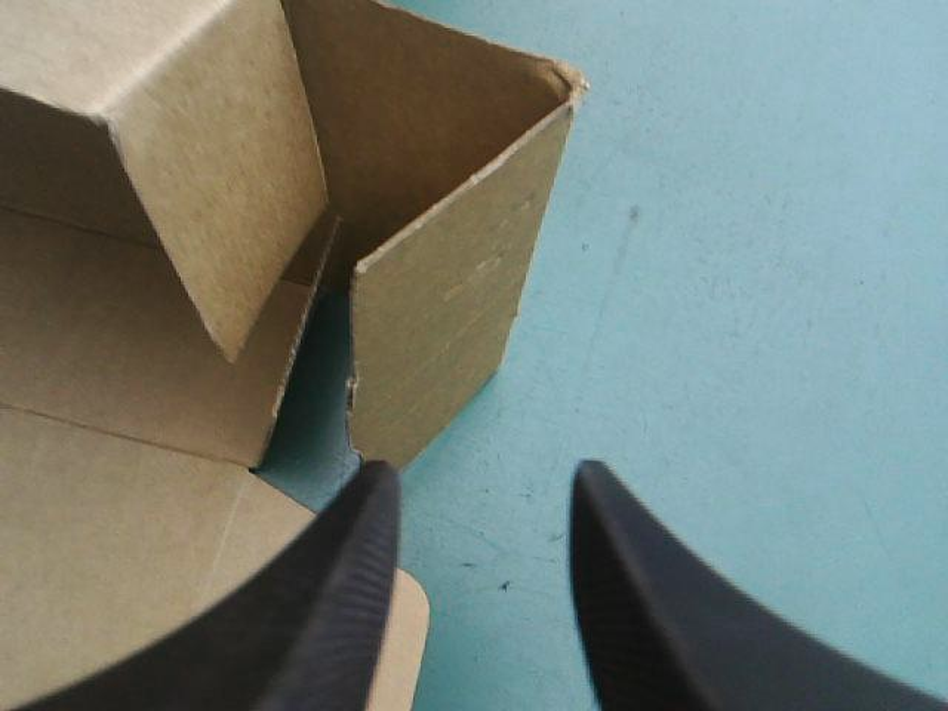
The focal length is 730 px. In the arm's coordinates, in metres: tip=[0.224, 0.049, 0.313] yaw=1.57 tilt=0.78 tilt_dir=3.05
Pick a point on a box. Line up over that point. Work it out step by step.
Box: pixel (215, 162)
Going straight down, the gripper lands at: (419, 595)
Offset right in the image ≈ -0.076 m
Offset up in the image ≈ 0.116 m
Image right, in the arm's axes = (cos(yaw), sin(yaw)) = (cos(1.57), sin(1.57)) = (0.001, 1.000)
Image up, in the arm's axes = (-sin(yaw), cos(yaw)) = (-1.000, 0.001)
Move = offset right · image right + offset up · image up = -0.076 · (0.001, 1.000) + 0.116 · (-1.000, 0.001) = (-0.116, -0.076) m
Goal = tip + move = (0.224, 0.049) + (-0.116, -0.076) = (0.108, -0.027) m
Length of the move = √((-0.116)² + (-0.076)²) = 0.139 m
Lined up already (within 0.02 m)? 0.139 ≥ 0.02, so no
